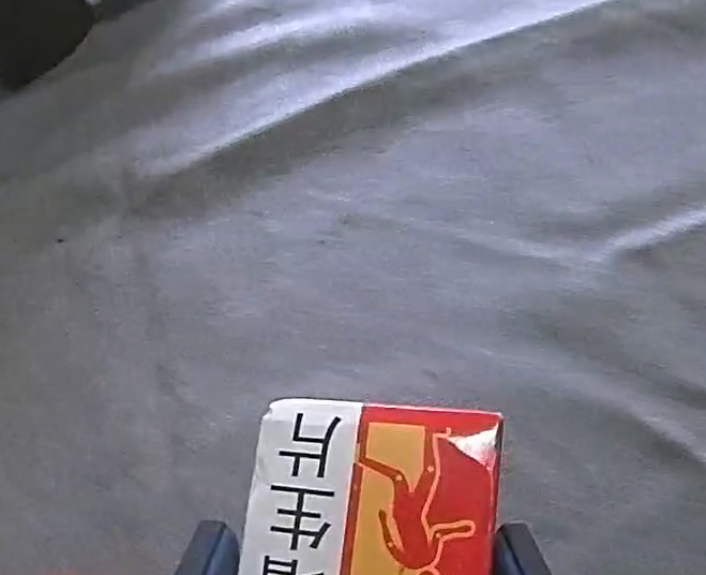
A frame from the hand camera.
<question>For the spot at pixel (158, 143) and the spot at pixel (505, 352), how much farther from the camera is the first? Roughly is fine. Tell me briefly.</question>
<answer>9 centimeters more distance.</answer>
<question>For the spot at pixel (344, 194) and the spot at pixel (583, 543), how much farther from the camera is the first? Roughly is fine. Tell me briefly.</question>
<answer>8 centimeters more distance.</answer>
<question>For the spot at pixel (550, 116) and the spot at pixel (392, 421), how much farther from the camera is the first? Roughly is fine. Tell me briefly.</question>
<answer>11 centimeters more distance.</answer>
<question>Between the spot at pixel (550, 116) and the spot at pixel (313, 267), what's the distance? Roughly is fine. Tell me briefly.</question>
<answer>Straight line: 10 centimeters.</answer>
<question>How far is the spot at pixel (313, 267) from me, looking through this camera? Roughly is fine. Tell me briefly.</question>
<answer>Estimated at 22 centimeters.</answer>
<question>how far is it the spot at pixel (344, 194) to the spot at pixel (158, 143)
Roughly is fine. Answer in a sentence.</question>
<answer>My estimate is 10 centimeters.</answer>
